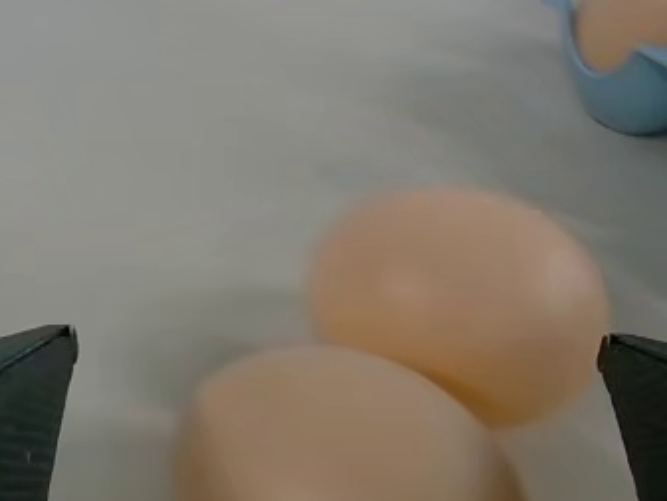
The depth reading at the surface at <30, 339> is 8.9 cm.
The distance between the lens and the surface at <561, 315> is 11.8 cm.
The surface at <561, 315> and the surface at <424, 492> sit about 4.2 cm from each other.
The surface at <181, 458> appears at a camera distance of 9.7 cm.
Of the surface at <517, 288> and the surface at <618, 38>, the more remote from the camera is the surface at <618, 38>.
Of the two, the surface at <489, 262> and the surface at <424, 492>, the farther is the surface at <489, 262>.
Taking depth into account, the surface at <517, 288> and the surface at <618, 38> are 12.4 cm apart.
